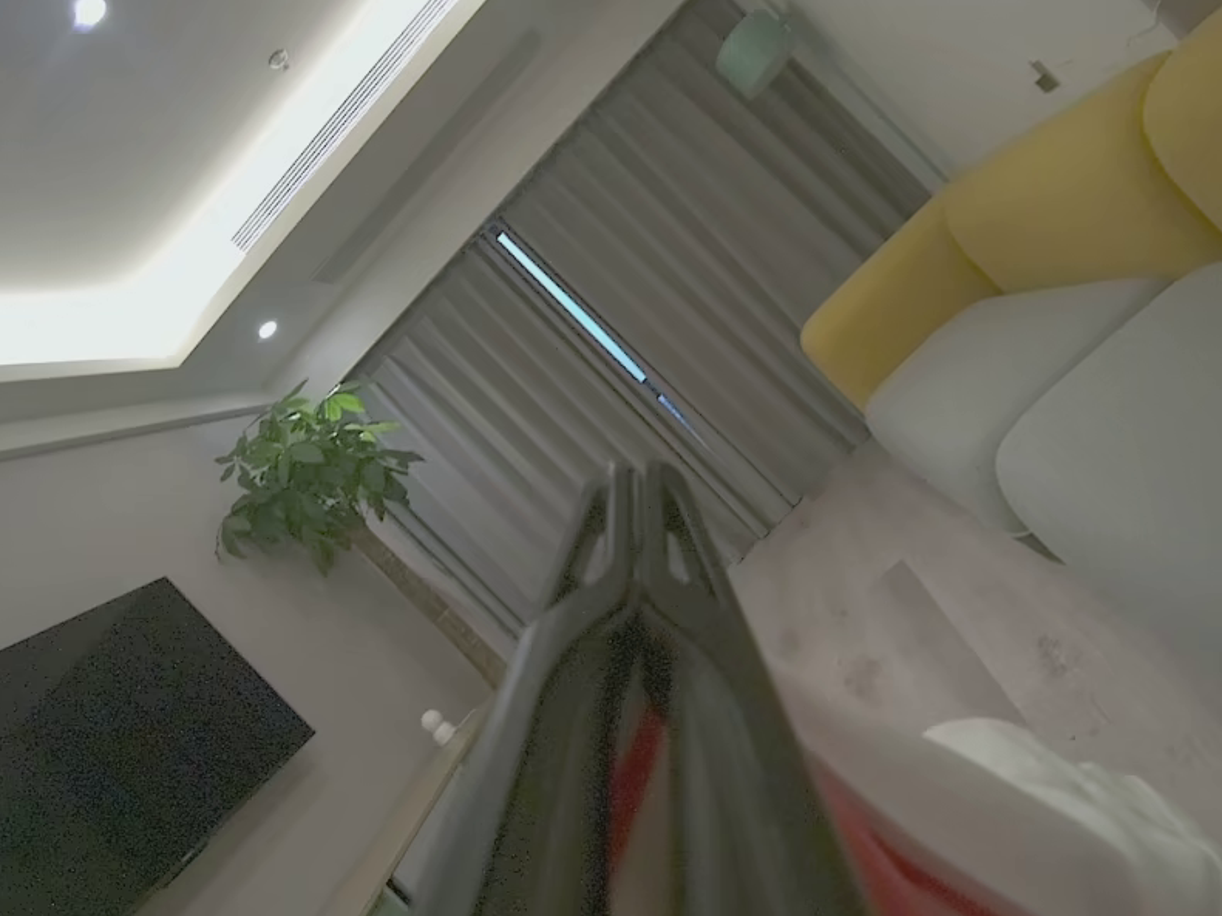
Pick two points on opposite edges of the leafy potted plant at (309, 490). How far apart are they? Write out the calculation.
Physical span ≈ 62.2 cm
Opposite edges: (250, 424), (353, 539)
Span in pixels = √((353 − 250)² + (539 − 424)²) = 154 px
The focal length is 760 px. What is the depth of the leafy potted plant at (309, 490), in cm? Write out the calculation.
Distance from the camera = focal length × physical span ÷ span in pixels = 760 × 62.2 ÷ 154 = 307.0 cm
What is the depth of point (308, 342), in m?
3.72
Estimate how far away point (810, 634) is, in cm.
233.7
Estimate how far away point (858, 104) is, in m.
3.22
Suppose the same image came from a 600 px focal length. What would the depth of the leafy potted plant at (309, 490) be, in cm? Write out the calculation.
Distance from the camera = focal length × physical span ÷ span in pixels = 600 × 62.2 ÷ 154 = 242.3 cm
